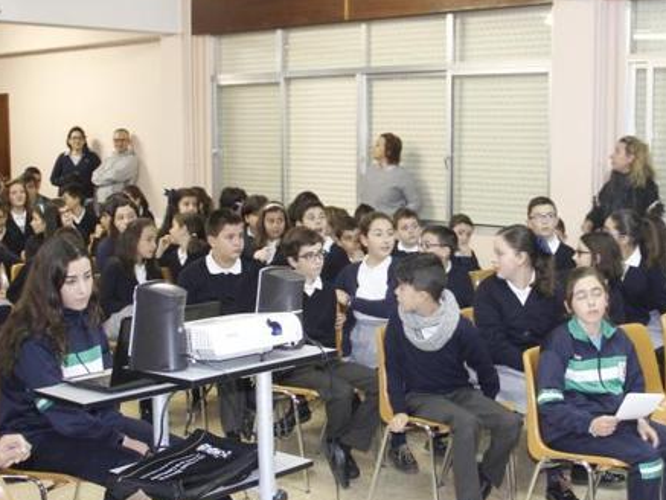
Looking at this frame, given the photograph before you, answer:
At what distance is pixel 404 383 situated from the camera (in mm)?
4616

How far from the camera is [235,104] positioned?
10596 mm

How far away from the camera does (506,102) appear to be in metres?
8.29

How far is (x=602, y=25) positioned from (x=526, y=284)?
3.09 meters

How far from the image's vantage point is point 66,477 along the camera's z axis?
377 centimetres

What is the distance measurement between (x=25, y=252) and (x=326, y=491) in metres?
3.82

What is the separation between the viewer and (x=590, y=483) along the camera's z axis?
3978 millimetres

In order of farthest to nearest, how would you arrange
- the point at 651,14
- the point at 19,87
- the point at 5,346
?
the point at 19,87 > the point at 651,14 > the point at 5,346

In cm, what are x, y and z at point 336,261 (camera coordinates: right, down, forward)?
(2, 6, 646)

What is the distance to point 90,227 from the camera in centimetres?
939

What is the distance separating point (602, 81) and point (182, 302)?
521cm

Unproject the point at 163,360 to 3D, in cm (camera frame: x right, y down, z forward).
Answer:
(-42, 28, 293)

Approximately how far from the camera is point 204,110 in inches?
426

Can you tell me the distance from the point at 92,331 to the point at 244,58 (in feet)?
22.2

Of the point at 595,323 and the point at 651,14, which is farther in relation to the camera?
the point at 651,14

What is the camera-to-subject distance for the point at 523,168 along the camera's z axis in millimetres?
8230

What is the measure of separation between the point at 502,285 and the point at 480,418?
2.46 ft

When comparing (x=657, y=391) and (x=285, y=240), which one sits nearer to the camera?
(x=657, y=391)

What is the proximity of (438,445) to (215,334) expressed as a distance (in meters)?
2.66

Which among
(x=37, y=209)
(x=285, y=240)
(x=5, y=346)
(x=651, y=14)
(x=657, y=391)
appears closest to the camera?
(x=5, y=346)

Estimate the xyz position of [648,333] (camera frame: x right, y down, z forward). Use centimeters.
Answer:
(135, 36, 491)

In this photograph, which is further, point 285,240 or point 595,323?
point 285,240

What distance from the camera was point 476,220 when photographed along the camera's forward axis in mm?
8638
